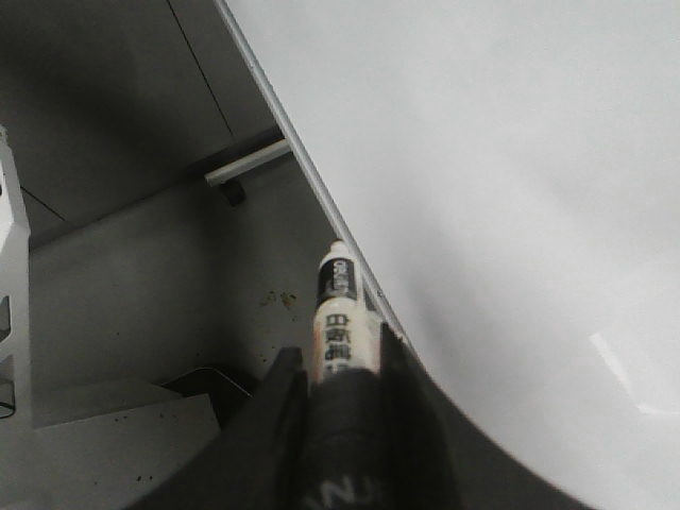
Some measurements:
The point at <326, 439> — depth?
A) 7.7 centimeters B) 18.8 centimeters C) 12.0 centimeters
A
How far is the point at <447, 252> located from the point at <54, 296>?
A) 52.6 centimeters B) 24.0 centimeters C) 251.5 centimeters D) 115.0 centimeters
D
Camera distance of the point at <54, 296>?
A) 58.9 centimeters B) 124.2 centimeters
B
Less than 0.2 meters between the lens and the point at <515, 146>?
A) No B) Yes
A
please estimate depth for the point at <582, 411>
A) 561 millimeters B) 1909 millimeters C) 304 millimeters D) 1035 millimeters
C
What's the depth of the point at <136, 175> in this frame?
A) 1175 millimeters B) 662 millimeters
A
